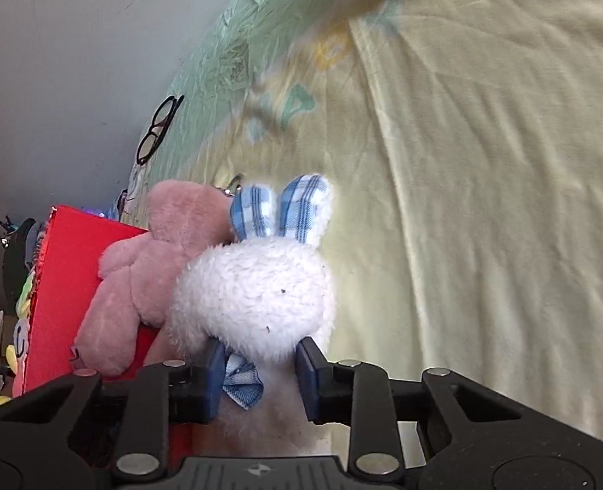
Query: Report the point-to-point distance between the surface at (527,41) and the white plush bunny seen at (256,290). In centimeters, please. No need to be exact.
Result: It comes to 15 cm.
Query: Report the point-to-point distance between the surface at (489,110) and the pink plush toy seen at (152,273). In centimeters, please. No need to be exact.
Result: It comes to 22 cm.
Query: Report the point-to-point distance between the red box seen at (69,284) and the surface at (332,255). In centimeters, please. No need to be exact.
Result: It comes to 19 cm.
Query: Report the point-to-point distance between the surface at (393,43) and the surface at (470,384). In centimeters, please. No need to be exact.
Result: It comes to 19 cm.
